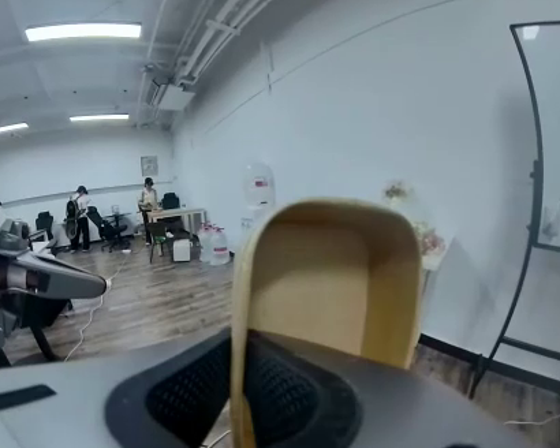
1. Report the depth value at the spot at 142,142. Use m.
4.40 m.
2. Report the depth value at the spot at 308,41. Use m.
1.53 m.
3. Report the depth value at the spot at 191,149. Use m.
3.81 m.
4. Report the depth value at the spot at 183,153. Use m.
4.22 m.
